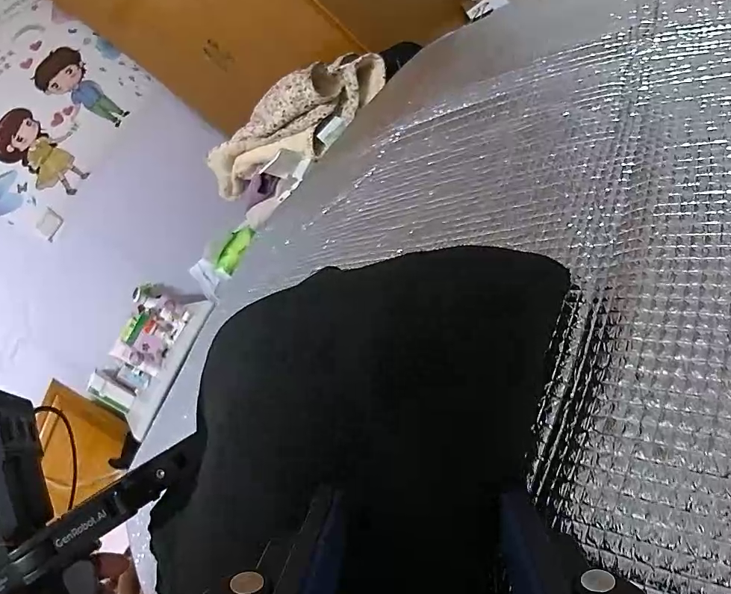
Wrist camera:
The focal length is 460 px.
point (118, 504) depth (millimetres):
201
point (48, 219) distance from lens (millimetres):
1322
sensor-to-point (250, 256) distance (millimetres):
528
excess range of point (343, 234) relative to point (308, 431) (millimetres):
187
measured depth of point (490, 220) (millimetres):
206
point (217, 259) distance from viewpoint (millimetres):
1121
